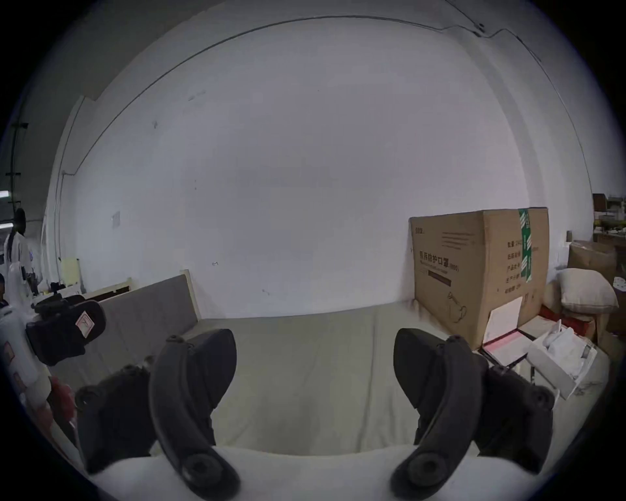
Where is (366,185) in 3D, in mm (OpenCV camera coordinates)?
(309, -375, 993)

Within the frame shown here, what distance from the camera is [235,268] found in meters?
1.12

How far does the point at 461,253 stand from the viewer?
21.35 inches

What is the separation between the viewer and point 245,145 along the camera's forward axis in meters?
1.02

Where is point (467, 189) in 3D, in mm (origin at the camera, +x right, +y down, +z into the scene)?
(1042, -411, 923)

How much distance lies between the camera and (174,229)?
113.2 centimetres

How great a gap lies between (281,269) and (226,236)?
1.372ft

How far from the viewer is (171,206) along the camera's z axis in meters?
1.12

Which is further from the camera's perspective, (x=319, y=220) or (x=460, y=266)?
(x=319, y=220)

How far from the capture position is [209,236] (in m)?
1.11

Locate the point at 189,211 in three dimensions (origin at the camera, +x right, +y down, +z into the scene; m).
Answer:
(-0.872, -0.278, 1.106)

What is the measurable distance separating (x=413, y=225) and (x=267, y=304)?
1008 mm

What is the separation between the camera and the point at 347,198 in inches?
39.82

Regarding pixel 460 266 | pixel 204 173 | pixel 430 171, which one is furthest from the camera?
pixel 204 173

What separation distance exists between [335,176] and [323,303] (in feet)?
2.47

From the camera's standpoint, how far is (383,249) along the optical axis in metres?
1.03

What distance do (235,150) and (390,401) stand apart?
4.755 ft

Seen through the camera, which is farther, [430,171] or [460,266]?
[430,171]

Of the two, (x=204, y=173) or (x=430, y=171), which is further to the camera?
(x=204, y=173)

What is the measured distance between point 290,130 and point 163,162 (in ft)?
3.63

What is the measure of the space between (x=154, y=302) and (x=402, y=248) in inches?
58.58

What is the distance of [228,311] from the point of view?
1.16 m

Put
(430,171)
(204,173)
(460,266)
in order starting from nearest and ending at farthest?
1. (460,266)
2. (430,171)
3. (204,173)
